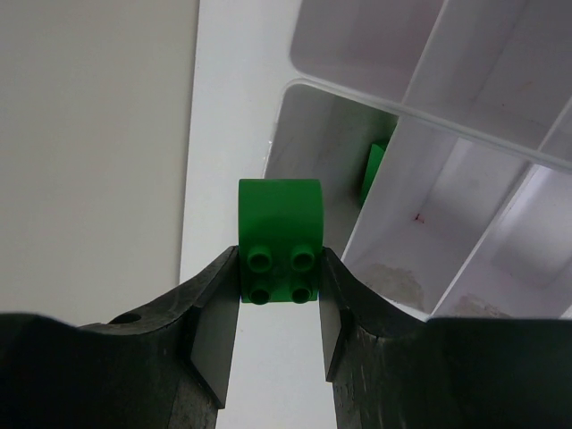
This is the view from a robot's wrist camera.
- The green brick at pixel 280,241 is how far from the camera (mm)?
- Around 131 mm.
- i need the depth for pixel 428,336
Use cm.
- Maybe 3.7 cm.
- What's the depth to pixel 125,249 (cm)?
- Around 44.9 cm.
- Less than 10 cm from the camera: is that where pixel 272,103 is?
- No.
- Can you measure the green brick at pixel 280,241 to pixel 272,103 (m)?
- About 0.236 m apart.
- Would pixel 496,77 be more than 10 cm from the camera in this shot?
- Yes.
